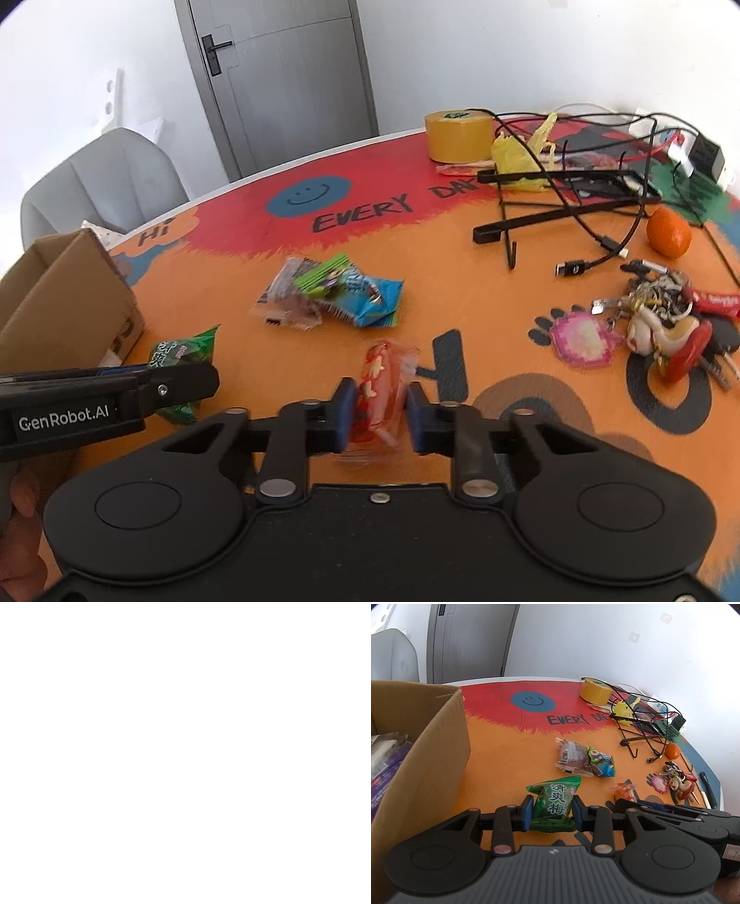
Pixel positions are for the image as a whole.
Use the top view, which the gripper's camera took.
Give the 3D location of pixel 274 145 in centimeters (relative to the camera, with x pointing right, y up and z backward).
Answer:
(-56.9, 86.6, -167.3)

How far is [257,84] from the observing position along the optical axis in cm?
142.2

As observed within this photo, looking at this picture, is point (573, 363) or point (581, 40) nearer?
point (573, 363)

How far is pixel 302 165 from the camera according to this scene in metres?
0.434

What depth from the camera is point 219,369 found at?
203 mm

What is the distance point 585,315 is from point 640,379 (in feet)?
0.179

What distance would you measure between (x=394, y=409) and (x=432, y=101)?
1.287 meters

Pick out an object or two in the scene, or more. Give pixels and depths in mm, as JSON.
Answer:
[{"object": "red-orange pkt", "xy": [380, 394], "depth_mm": 127}]

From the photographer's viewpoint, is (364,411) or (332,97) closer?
(364,411)

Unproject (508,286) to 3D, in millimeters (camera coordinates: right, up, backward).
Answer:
(84, 12, -217)

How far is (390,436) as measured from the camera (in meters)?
0.119

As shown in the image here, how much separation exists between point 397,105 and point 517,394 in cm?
159.2

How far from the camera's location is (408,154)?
0.406 m

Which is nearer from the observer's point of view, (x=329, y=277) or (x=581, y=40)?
(x=329, y=277)

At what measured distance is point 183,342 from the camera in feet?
0.511

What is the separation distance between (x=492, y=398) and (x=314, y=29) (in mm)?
1892

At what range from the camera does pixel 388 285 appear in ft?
0.691

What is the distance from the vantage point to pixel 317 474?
5.36 inches
